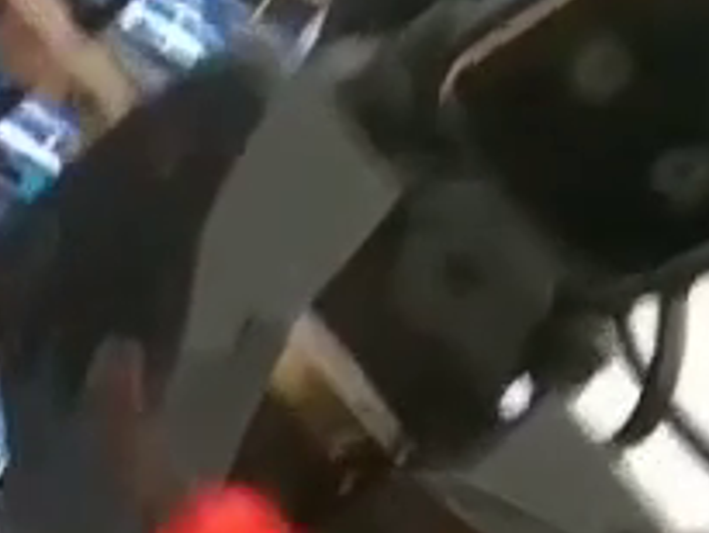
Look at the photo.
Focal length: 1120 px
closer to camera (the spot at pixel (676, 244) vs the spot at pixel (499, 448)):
spot at pixel (499, 448)
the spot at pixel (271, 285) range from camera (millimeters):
132
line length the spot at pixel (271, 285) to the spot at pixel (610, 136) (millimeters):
62
